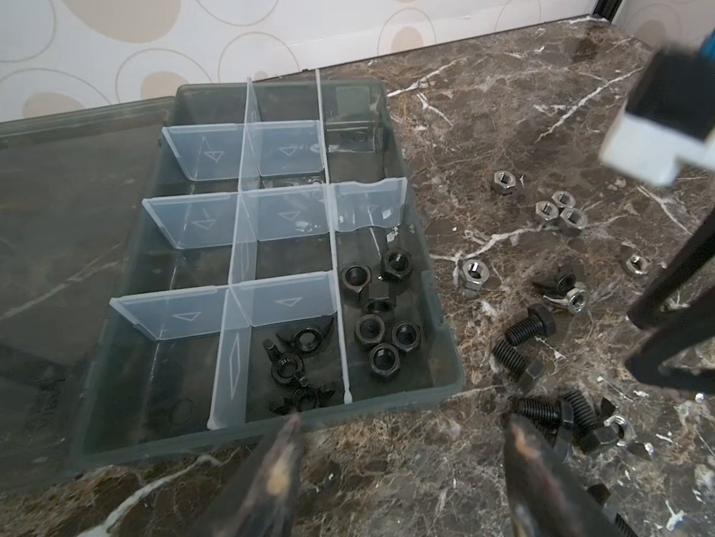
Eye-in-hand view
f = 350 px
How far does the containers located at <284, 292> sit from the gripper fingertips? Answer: 15.0 cm
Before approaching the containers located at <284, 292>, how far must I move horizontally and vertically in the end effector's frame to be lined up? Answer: 7.5 cm to the left; 4.2 cm down
